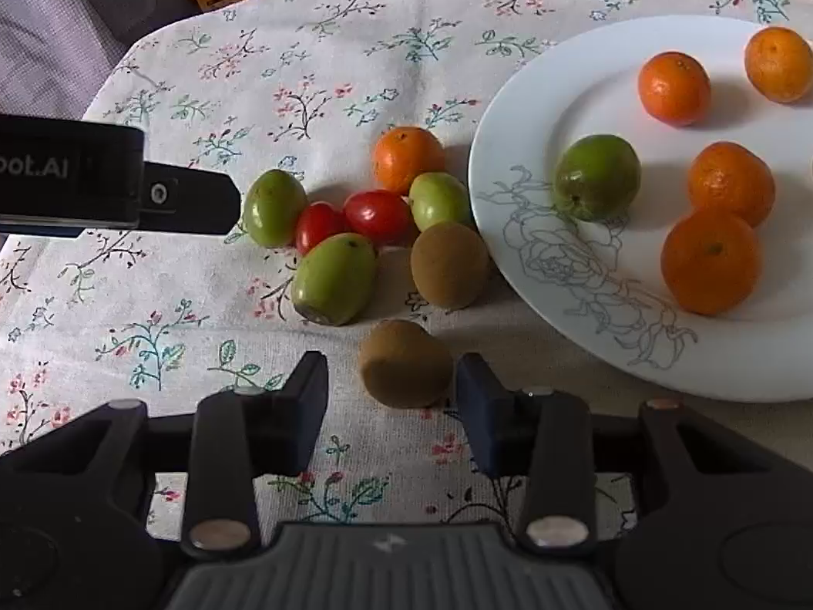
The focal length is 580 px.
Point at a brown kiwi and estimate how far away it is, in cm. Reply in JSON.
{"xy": [448, 260], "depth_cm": 18.8}
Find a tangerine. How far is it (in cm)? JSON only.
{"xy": [710, 257], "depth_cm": 15.1}
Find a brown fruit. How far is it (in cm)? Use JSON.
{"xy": [405, 365], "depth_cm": 14.1}
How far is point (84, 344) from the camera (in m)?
0.239
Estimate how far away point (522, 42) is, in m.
0.296
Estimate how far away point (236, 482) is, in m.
0.067
